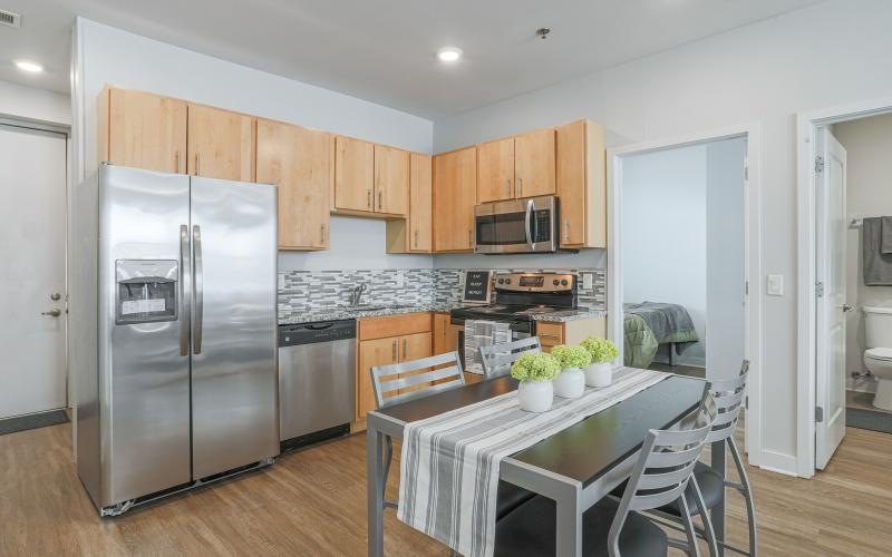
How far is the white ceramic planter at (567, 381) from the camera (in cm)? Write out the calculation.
Edge pixels: (553, 383), (585, 383)
Actual size ≈ 11.7 cm
Size in pixels = 585 − 553 = 32 px
Focal length ≈ 490 px
Depth = focal length × actual size / size in pixels = 490 × 11.7 / 32 = 179.2 cm
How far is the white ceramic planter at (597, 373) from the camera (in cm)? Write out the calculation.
Edge pixels: (585, 374), (612, 374)
Actual size ≈ 11.1 cm
Size in pixels = 612 − 585 = 27 px
Depth = focal length × actual size / size in pixels = 490 × 11.1 / 27 = 201.4 cm
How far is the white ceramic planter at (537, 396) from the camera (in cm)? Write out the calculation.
Edge pixels: (517, 395), (553, 395)
Actual size ≈ 12.2 cm
Size in pixels = 553 − 517 = 36 px
Depth = focal length × actual size / size in pixels = 490 × 12.2 / 36 = 166.1 cm
